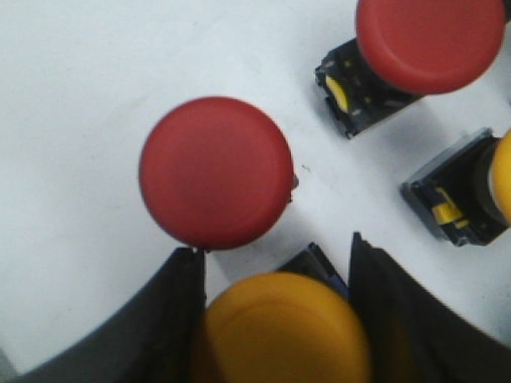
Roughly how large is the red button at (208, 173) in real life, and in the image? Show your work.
True size ~ 3.9 cm
Edge pixels: (140, 173), (293, 173)
Size in the image = 293 - 140 = 153 px
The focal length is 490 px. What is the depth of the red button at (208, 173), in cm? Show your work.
Distance = focal length * true size / size in the image = 490 * 3.9 / 153 = 12.5 cm
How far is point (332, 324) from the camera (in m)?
0.097
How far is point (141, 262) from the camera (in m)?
0.193
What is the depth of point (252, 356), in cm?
9.6
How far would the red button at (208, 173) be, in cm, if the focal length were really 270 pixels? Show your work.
Distance = focal length * true size / size in the image = 270 * 3.9 / 153 = 6.9 cm
